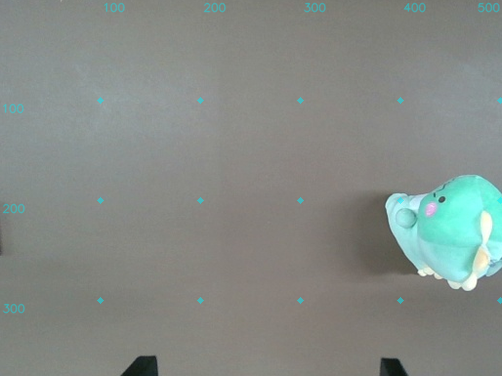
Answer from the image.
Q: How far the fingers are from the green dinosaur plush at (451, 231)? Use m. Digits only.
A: 0.313
